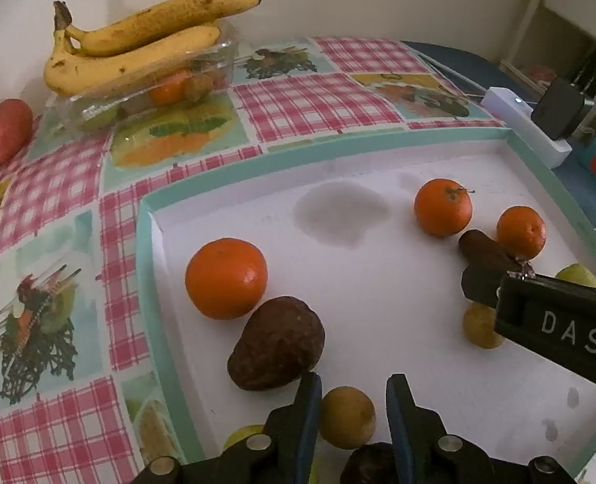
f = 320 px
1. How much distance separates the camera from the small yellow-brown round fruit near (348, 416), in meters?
Roughly 0.110 m.
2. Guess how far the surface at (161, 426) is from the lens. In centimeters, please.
Roughly 12.6 cm.
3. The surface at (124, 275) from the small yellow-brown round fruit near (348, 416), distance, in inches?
Roughly 5.8 in.
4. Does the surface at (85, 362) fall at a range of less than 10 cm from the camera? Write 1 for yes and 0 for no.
0
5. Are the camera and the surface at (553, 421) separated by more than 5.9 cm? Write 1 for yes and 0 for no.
1
